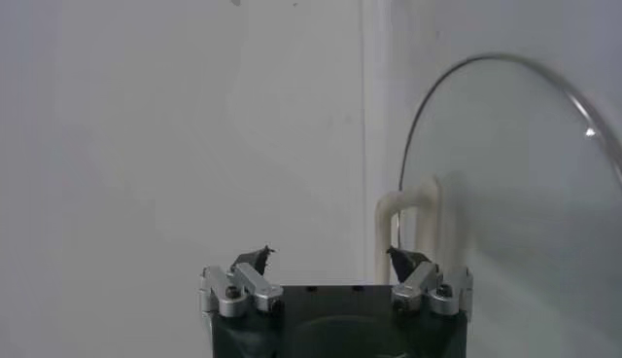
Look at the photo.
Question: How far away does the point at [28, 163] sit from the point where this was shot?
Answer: Around 20.7 in.

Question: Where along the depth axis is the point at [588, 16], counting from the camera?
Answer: Around 5.4 in.

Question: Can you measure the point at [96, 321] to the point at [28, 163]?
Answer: Around 11.3 in.

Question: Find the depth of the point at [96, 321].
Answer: Around 21.3 in.

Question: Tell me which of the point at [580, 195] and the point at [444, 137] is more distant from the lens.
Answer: The point at [444, 137].

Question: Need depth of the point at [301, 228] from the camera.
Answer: Around 23.1 in.

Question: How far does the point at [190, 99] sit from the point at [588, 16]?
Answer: Around 21.5 in.

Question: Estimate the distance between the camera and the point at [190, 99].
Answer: Around 22.1 in.

